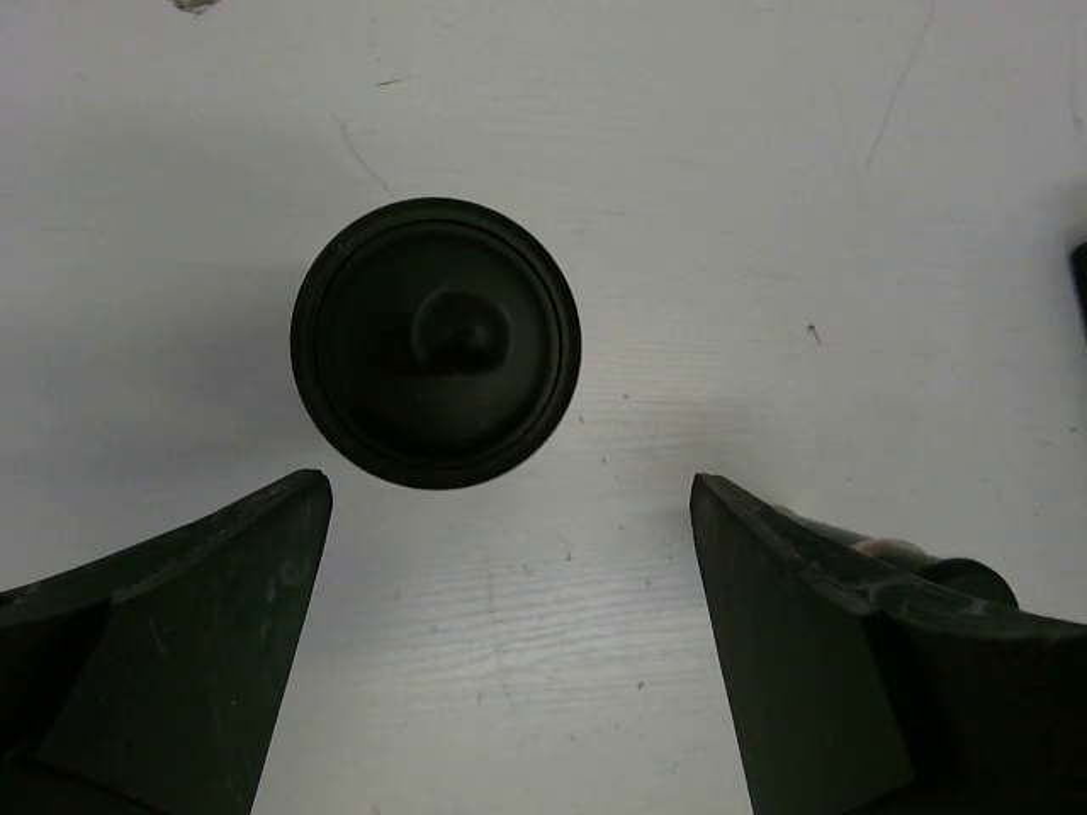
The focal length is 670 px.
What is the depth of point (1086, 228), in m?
0.315
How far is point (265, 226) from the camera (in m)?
0.233
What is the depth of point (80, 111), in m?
0.219
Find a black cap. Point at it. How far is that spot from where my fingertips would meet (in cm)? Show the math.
Where the fingertips would meet: at (506, 489), depth: about 14.9 cm
Black cap: at (435, 330), depth: about 11.6 cm
Forward = object depth - fingertip depth = 11.6 - 14.9 = -3.3 cm
Right of the fingertips: about -1.1 cm
Down from the fingertips: about -3.1 cm
Straight-line distance = sqrt(forward^2 + right^2 + down^2) = sqrt((-3.3)^2 + (-1.1)^2 + (-3.1)^2) = 4.7 cm
